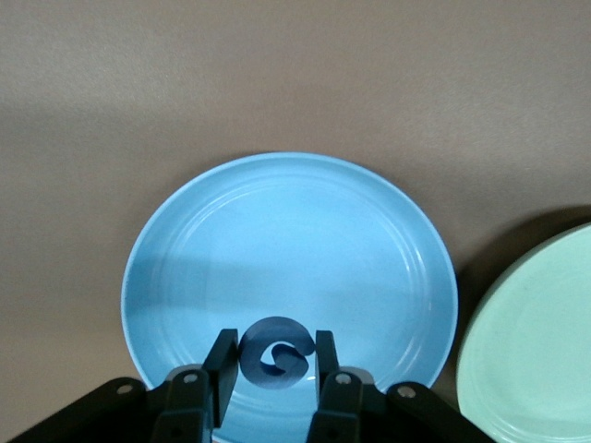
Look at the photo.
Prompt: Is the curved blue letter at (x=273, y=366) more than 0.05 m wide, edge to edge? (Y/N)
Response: N

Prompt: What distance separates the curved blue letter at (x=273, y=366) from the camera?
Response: 15.5 cm.

